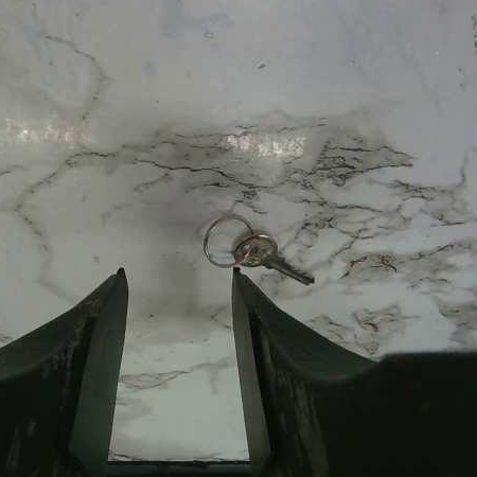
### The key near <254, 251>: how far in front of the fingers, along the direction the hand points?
The key near <254, 251> is 3.0 centimetres ahead.

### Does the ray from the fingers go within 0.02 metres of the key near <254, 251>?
No

